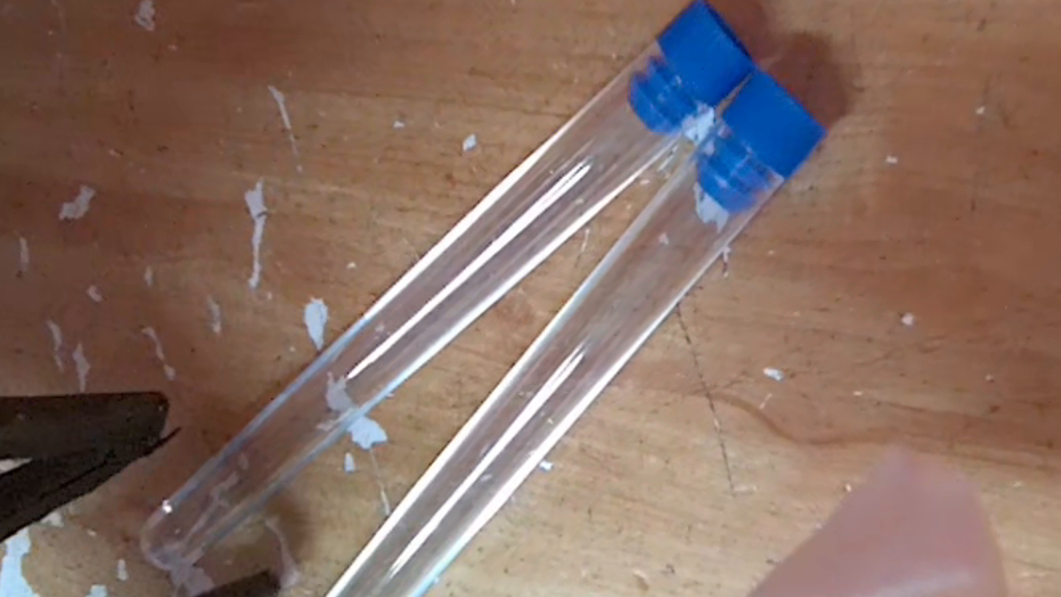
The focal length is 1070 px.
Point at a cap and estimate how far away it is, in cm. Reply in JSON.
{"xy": [692, 72], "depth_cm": 18.5}
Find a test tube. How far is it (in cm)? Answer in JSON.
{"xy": [765, 132], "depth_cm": 17.9}
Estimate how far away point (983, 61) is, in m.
0.179
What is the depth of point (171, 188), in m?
0.242
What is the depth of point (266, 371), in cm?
23.3
